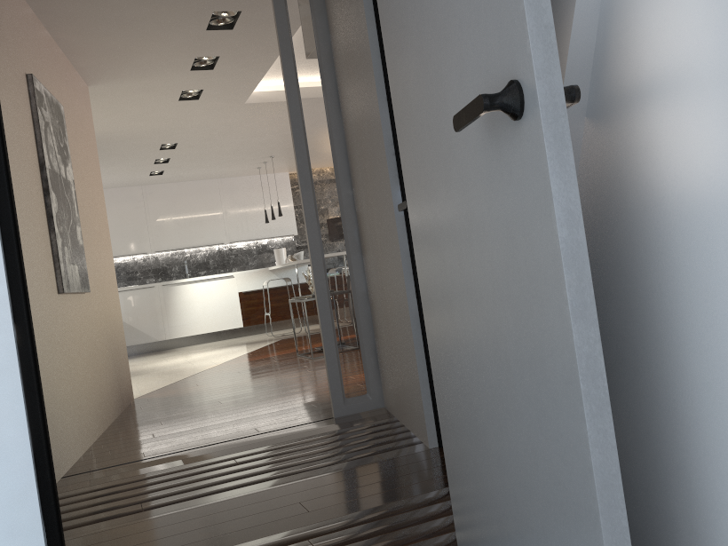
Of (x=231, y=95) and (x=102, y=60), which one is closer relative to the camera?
(x=102, y=60)

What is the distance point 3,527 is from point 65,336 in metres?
2.73

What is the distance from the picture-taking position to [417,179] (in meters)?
1.84

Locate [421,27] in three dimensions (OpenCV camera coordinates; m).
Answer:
(0.12, -0.51, 1.61)

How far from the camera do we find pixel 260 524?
8.22 ft

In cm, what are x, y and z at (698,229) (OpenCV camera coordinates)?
(46, -6, 103)

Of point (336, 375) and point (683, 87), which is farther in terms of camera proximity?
point (336, 375)

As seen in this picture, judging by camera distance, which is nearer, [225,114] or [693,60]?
[693,60]

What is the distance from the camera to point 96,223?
5761 millimetres

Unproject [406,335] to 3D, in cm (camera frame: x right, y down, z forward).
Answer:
(18, 26, 327)

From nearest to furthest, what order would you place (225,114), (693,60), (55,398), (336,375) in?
(693,60)
(55,398)
(336,375)
(225,114)

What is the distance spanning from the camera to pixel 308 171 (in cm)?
414

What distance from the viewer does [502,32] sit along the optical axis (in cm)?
116

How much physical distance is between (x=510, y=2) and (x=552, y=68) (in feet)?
0.42

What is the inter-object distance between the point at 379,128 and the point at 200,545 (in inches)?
67.0

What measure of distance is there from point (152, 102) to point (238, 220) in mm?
5452

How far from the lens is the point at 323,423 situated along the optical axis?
4.02 m

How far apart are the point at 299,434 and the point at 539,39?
304 cm

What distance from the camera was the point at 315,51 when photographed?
420 cm

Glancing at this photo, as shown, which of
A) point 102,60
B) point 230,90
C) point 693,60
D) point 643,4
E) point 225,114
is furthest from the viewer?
point 225,114

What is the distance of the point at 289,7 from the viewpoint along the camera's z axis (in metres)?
4.16

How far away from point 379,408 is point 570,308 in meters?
3.21

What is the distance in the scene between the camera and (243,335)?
1214 centimetres
